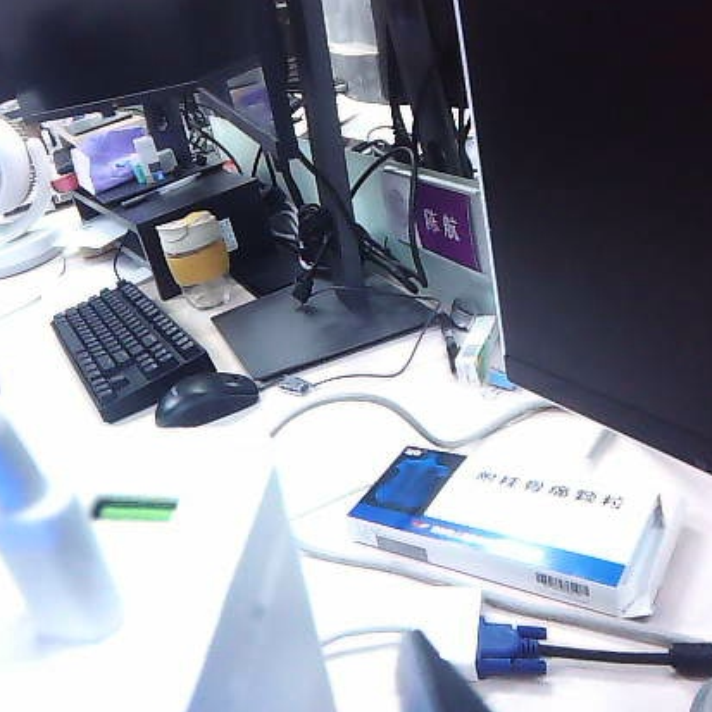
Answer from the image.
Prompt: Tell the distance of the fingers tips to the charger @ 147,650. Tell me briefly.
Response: Measured from the fingertips, the charger @ 147,650 is 1.9 centimetres away.

